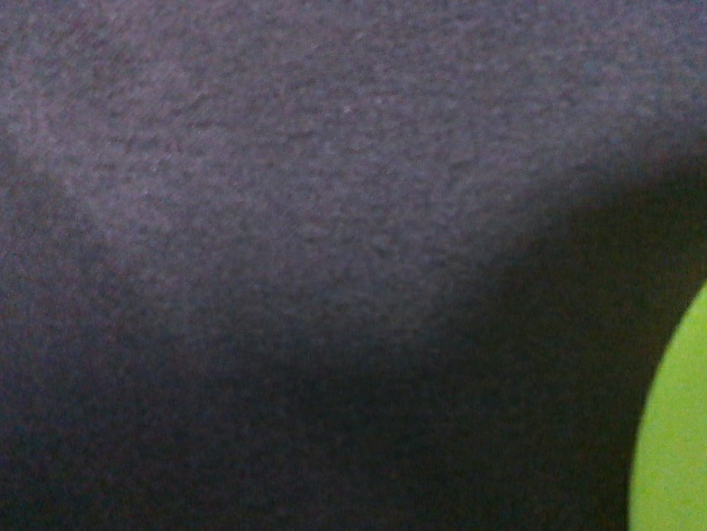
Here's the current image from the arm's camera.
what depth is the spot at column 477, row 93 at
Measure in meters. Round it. It's about 0.09 m away.
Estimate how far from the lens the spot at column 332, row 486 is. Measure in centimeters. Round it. Depth: 9 cm.
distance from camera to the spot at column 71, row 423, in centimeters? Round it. It's roughly 9 cm from the lens.
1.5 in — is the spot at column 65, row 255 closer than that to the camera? No.
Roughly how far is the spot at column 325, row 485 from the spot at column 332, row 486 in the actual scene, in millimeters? Approximately 1 mm.
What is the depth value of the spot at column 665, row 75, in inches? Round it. Roughly 4 in.
